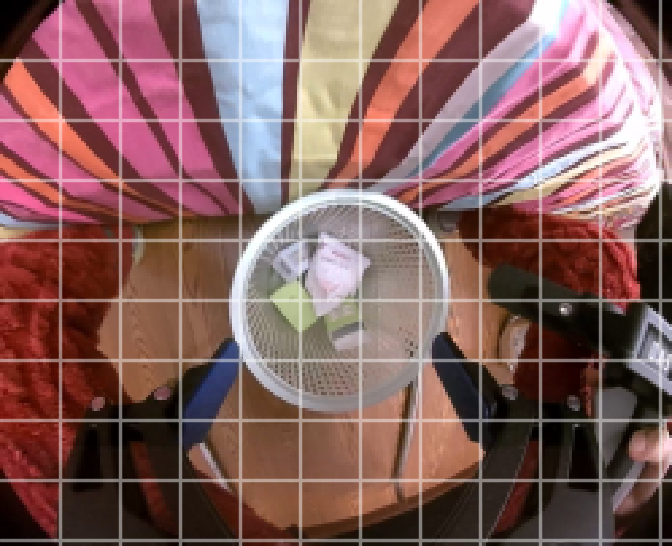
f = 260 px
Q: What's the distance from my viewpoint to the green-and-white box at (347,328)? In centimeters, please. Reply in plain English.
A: Roughly 37.6cm.
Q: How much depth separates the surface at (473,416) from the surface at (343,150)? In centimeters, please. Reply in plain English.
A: Depth difference is 8.3cm.
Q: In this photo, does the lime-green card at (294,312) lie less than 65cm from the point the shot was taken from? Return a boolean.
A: true
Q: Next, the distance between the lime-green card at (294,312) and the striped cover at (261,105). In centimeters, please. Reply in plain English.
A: About 34.3cm apart.
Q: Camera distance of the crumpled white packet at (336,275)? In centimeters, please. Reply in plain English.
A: 37.3cm.
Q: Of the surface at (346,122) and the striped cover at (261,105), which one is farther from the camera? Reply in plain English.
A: The surface at (346,122) is the farther one.
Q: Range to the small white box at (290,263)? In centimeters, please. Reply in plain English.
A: 38.8cm.
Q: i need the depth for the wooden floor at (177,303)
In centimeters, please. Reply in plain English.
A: Roughly 40.6cm from the viewpoint.
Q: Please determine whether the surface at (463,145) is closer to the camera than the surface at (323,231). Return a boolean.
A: true
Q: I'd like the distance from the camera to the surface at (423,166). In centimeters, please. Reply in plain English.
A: About 17.6cm.
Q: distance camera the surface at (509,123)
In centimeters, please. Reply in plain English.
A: 11.2cm or so.
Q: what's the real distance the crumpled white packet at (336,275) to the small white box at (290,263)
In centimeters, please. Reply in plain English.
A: Looks like 7.4cm.
